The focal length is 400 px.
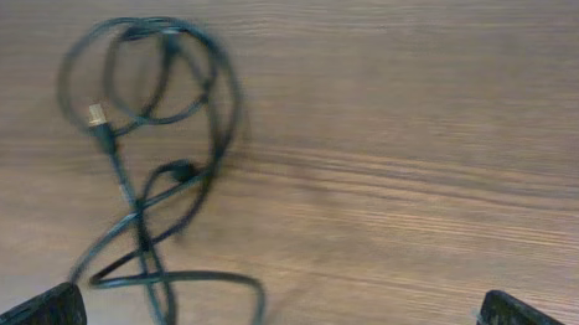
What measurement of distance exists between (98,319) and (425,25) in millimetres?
399

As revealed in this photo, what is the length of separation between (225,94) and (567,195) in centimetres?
30.6

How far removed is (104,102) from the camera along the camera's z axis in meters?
0.42

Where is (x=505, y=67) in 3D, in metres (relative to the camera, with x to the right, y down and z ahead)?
(0.194, -0.085, 0.362)

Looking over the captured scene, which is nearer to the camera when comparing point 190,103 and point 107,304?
point 107,304

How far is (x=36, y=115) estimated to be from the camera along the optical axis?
432 millimetres

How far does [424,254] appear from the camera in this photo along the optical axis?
12.05 inches

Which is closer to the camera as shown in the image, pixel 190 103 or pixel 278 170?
pixel 278 170

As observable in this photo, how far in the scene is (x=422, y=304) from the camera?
0.29 m

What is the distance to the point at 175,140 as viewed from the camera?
15.25 inches

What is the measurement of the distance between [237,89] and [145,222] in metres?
0.15

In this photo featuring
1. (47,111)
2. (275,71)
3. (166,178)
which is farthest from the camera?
(47,111)

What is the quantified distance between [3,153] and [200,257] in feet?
0.85

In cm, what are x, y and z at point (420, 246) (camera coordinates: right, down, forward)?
(10.0, 6.4, 30.9)

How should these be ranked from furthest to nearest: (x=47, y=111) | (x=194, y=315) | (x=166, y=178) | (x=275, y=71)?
(x=47, y=111) > (x=275, y=71) > (x=166, y=178) > (x=194, y=315)

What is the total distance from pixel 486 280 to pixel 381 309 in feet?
0.26

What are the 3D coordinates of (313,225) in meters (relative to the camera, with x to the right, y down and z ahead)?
(0.019, 0.051, 0.330)

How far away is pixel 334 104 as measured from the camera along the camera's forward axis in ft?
1.23

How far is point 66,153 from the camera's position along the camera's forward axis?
404mm

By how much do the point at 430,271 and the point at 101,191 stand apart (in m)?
0.30

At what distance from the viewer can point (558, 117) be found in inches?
13.17

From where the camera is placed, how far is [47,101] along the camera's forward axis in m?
0.44

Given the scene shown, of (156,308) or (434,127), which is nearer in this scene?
(156,308)
